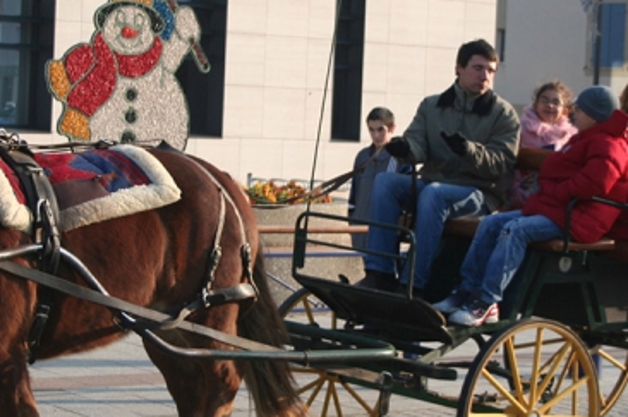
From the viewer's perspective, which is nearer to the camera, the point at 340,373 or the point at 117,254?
the point at 117,254

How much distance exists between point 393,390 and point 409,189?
46.3 inches

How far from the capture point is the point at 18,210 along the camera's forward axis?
5.79 m

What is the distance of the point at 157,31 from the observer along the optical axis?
1197 centimetres

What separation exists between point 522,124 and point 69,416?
11.3 feet

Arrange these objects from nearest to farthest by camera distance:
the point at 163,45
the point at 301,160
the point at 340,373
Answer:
the point at 340,373, the point at 163,45, the point at 301,160

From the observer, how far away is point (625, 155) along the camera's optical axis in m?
7.24

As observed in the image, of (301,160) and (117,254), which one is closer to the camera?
(117,254)

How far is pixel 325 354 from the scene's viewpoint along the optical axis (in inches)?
256

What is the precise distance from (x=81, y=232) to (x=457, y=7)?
17515 millimetres

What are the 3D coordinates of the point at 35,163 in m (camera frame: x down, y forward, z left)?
(-0.19, 6.06, 1.17)

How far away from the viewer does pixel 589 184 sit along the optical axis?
712cm

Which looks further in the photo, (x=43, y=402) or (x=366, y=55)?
(x=366, y=55)

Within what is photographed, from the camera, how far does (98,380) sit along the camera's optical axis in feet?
33.7

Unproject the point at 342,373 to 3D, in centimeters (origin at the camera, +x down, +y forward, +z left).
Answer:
(84, 740, -14)

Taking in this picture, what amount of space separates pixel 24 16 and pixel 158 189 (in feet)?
45.1

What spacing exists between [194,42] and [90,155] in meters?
6.13

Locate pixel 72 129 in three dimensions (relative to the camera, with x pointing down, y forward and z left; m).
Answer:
(-0.66, 12.12, 2.03)

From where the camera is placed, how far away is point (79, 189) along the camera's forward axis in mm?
6144

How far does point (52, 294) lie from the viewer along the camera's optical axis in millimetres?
5982

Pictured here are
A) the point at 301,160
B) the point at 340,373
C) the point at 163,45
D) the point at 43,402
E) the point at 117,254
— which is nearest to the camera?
the point at 117,254

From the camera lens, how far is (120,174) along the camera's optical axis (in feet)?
20.8

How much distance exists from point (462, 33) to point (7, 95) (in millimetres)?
7573
